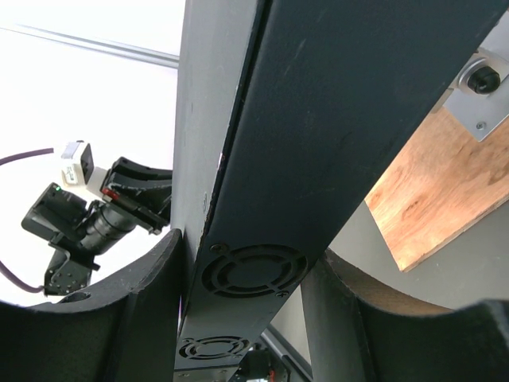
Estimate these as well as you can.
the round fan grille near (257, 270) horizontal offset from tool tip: Right: 0.5cm.
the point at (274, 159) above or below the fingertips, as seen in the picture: Above.
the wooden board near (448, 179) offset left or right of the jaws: Right: 22.4cm.
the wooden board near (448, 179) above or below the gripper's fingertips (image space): Above.
